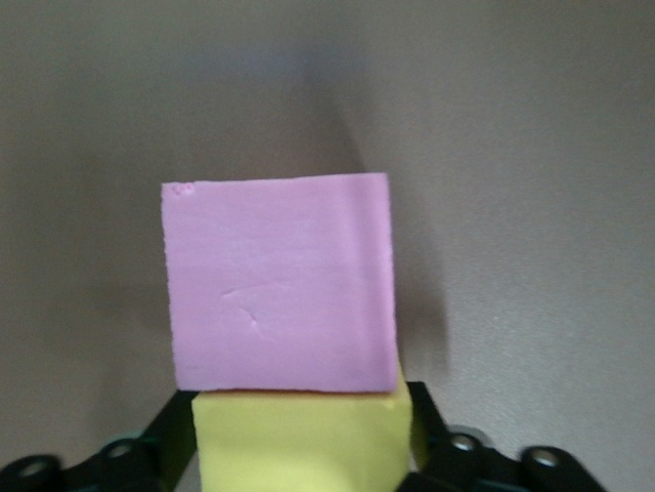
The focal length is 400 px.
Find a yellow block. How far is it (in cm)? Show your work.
Location: (302, 440)
Opposite edges: (199, 452), (411, 426)
Span in pixels = sqrt((411 - 199)^2 + (452 - 426)^2) = 214 px
Physical span: about 6.3 cm
Distance from the camera = focal length * physical span / span in pixels = 400 * 6.3 / 214 = 11.8 cm
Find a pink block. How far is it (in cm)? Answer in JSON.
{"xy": [278, 285], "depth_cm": 11.0}
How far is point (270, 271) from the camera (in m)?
0.11
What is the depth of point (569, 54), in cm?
15.1
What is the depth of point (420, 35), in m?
0.16
